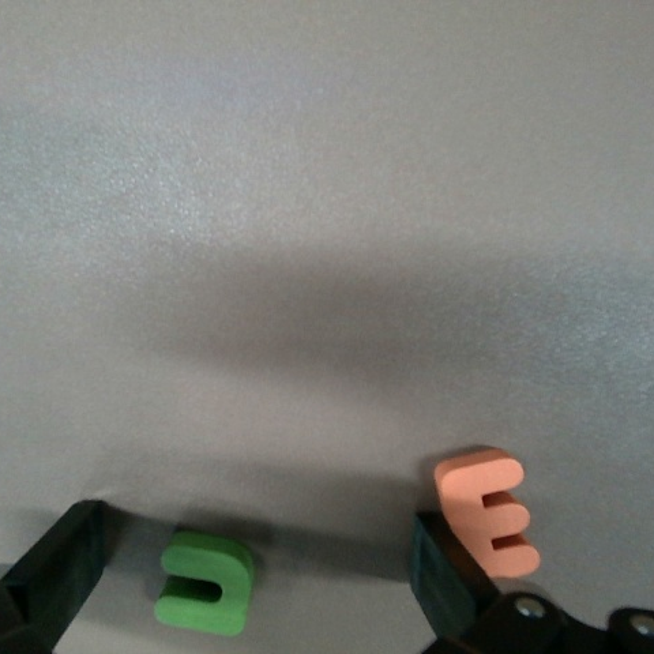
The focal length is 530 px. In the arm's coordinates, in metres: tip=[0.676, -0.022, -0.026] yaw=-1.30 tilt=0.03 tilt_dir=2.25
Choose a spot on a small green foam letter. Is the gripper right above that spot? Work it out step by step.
Small green foam letter: at (206, 592)
Spot straight below the gripper: (261, 532)
Error right in the image: about -0.013 m
Error up in the image: about -0.005 m
Image right, in the arm's axes = (cos(yaw), sin(yaw)) = (cos(-1.30), sin(-1.30)) = (0.267, -0.964)
Image up, in the arm's axes = (-sin(yaw), cos(yaw)) = (0.964, 0.267)
Move = error right * image right + error up * image up = -0.013 * (0.267, -0.964) + (-0.005) * (0.964, 0.267) = (-0.008, 0.011) m
Target = tip + move = (0.676, -0.022) + (-0.008, 0.011) = (0.668, -0.011) m
Length of the move = sqrt((-0.008)^2 + 0.011^2) = 0.014 m
Lined up (within 0.02 m)? 0.014 < 0.02, so yes
